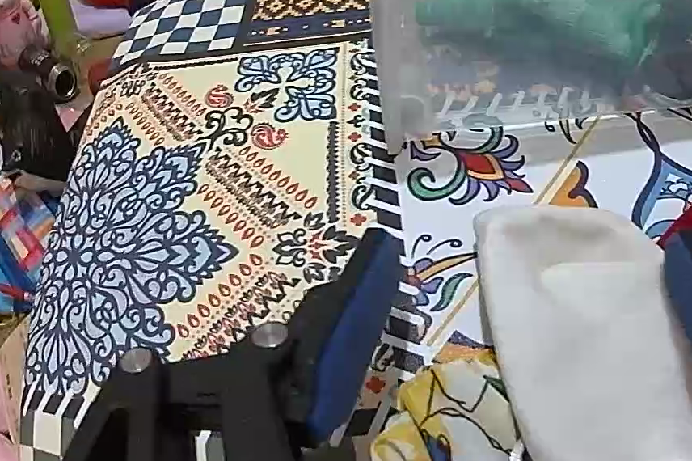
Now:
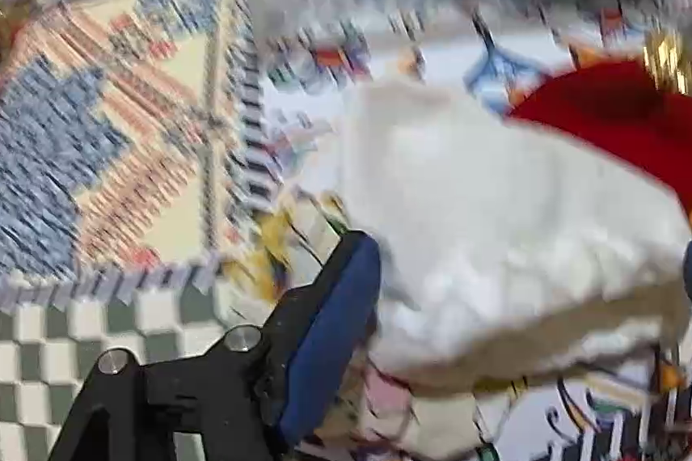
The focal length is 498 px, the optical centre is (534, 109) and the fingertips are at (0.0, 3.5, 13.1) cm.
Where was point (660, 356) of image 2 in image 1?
out of view
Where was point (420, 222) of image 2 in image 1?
[601, 392]
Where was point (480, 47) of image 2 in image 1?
[647, 155]
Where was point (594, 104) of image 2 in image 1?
out of view
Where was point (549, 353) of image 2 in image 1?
out of view
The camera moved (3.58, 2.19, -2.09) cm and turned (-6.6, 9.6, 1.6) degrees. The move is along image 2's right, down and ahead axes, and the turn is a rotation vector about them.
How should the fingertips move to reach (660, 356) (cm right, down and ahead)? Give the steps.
Same point in image 1: out of view, so can't triangulate
Depth ≈ 14.0 cm
Right of the camera ≈ 4.0 cm
Down from the camera ≈ 7.8 cm
Offset = (right, down, depth) − fingertips = (4.0, 7.8, 14.0) − (0.0, 3.5, 13.1) = (4.0, 4.3, 0.9) cm
If I closed now, would that point be between the fingertips? no
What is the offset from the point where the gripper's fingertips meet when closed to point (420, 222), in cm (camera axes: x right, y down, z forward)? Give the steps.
Same point in image 1: (601, 392)
Lens distortion: too large to triangulate
Depth ≈ 12.8 cm
Right of the camera = (x − centre x) × depth / focal length = (420 − 534) × 12.8 / 498 = -2.9 cm
Down from the camera = (y − centre y) × depth / focal length = (222 − 109) × 12.8 / 498 = 2.9 cm
Offset = (right, down, depth) − fingertips = (-2.9, 2.9, 12.8) − (0.0, 3.5, 13.1) = (-2.9, -0.6, -0.3) cm
If I closed now, would that point be between the fingertips? maybe
